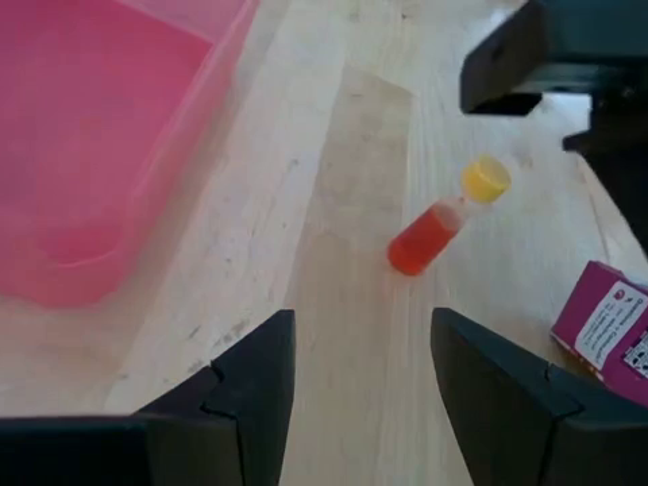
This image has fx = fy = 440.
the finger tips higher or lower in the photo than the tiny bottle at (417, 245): lower
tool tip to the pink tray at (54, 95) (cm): 16.8
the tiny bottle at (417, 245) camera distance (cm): 19.4
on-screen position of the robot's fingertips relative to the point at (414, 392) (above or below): above
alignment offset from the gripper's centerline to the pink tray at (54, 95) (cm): left by 12.5, up by 5.3
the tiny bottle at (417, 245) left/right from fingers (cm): right by 3.2
